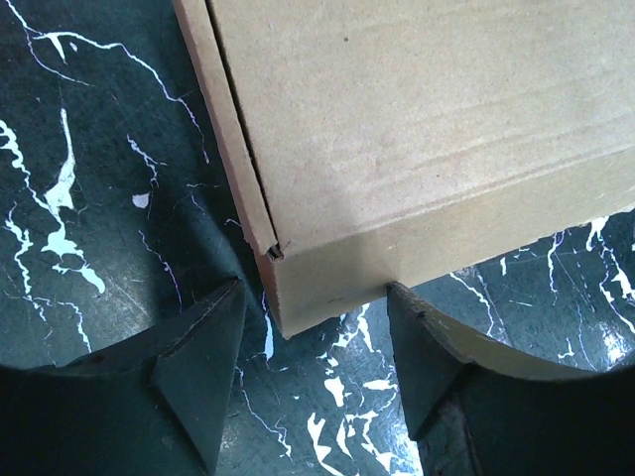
The surface at (160, 104) lies at roughly 14.0 centimetres from the camera.
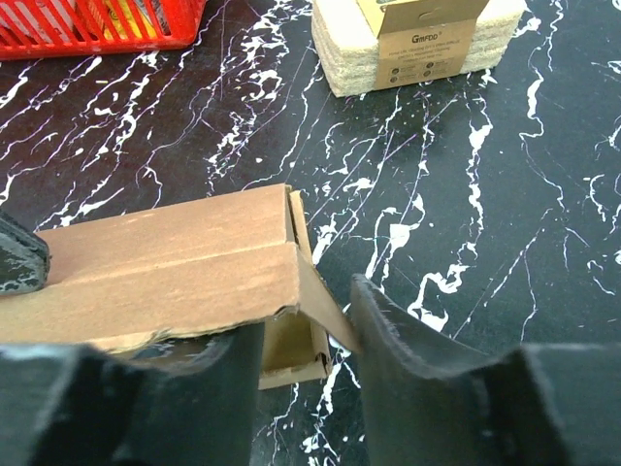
The surface at (504, 124) lies at roughly 29.3 centimetres from the camera.
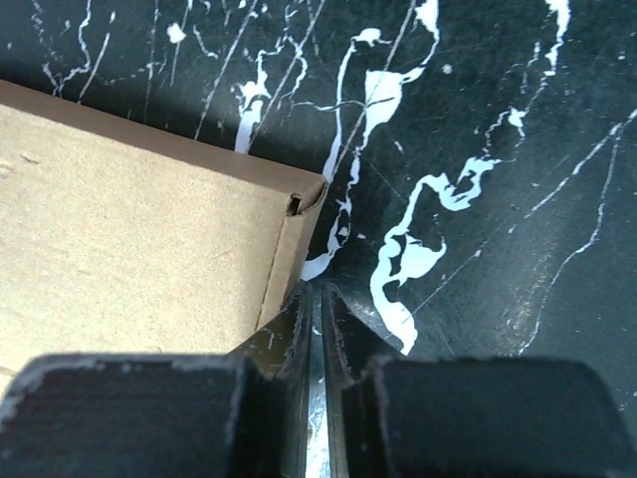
The surface at (578, 225) lies at roughly 13.6 centimetres from the camera.
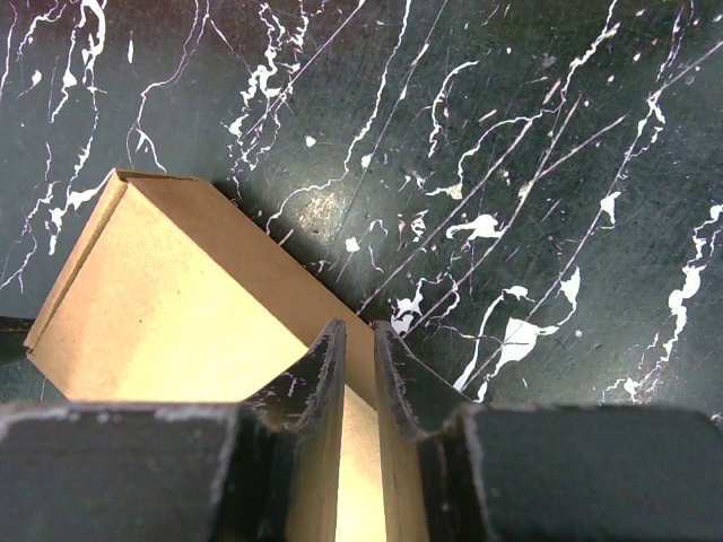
The surface at (592, 121) lies at roughly 16.4 centimetres from the camera.
